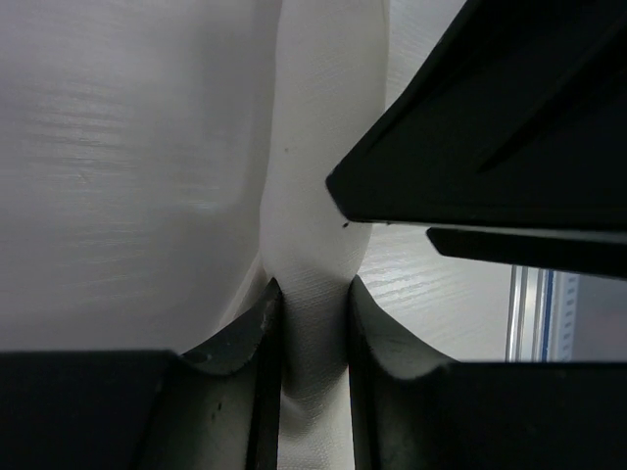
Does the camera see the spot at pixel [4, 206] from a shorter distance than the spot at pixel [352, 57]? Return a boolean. True
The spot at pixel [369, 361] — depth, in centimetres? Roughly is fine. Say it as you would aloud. Eight centimetres.
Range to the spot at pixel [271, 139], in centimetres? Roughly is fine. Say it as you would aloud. Fourteen centimetres.
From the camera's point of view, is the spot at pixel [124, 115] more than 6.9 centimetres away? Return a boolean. True
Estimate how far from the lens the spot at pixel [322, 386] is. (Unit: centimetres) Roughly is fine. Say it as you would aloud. Thirteen centimetres.
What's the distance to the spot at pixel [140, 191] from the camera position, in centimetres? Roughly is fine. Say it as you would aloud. Twelve centimetres.
